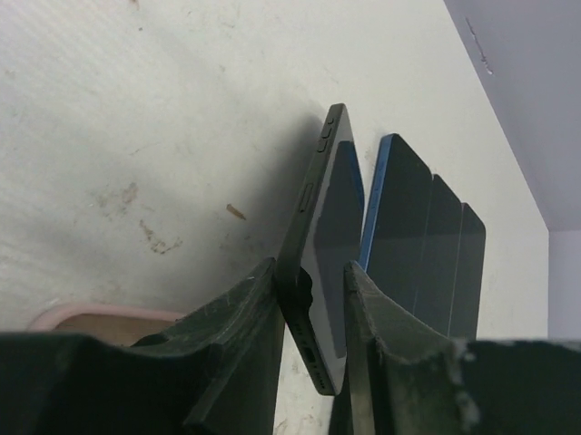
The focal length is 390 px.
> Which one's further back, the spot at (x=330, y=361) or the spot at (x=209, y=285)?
Farther: the spot at (x=209, y=285)
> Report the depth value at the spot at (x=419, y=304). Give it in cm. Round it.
The depth is 30 centimetres.
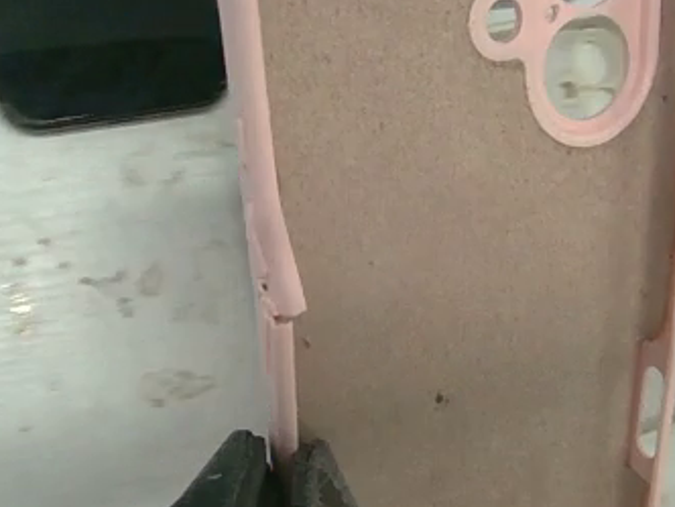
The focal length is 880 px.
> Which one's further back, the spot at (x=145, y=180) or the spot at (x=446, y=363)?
Farther: the spot at (x=145, y=180)
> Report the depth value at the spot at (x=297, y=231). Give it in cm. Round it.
The depth is 13 centimetres.
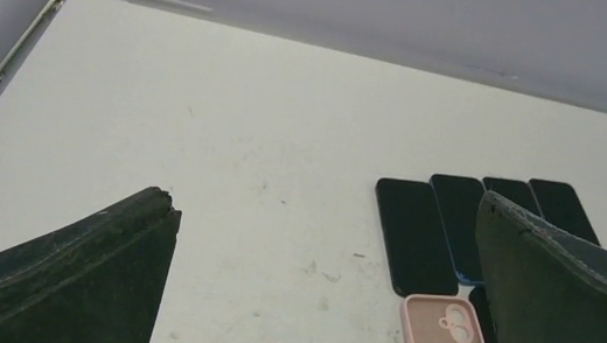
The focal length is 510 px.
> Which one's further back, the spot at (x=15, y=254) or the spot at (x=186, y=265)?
Farther: the spot at (x=186, y=265)
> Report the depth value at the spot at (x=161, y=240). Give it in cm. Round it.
The depth is 14 centimetres.
